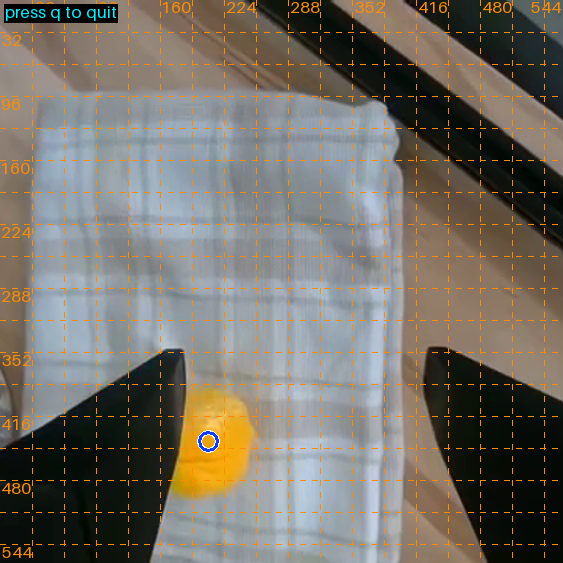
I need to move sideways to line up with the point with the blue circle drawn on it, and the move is 3.4 centimeters left.
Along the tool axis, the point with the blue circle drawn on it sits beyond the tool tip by 7.9 centimeters.
